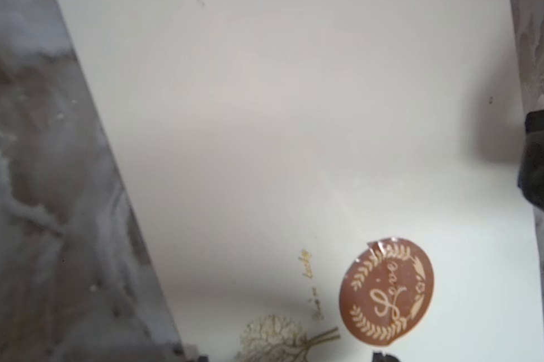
Give your best guess for how wide the seal is. Report lengths in inches.

I'd estimate 1.3 inches.

